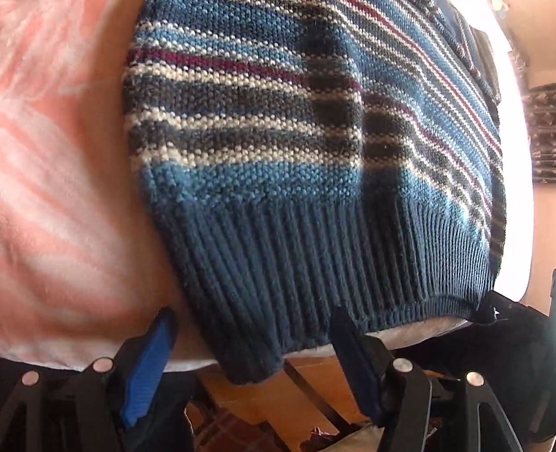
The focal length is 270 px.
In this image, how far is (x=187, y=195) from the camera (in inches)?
4.57

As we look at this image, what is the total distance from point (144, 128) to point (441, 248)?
0.234m

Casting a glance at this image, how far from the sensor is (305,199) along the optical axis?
0.144m

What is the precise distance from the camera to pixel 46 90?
0.085 meters

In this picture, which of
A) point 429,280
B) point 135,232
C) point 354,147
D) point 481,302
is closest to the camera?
point 135,232

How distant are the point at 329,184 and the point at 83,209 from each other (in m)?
0.129

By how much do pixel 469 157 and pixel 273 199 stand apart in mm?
280

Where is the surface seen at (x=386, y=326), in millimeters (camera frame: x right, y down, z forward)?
(71, 63, 157)

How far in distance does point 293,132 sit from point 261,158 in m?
0.025

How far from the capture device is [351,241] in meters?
0.156

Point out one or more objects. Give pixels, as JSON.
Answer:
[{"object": "pink blanket", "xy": [10, 154]}]

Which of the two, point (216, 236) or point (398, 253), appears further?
point (398, 253)

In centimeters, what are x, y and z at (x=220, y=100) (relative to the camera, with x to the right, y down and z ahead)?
(-2.7, -6.4, 12.4)

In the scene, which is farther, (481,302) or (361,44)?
(481,302)

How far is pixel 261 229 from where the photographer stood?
132 millimetres

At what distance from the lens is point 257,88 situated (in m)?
0.134

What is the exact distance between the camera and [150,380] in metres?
0.071

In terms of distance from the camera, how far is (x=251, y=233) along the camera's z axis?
0.425 feet
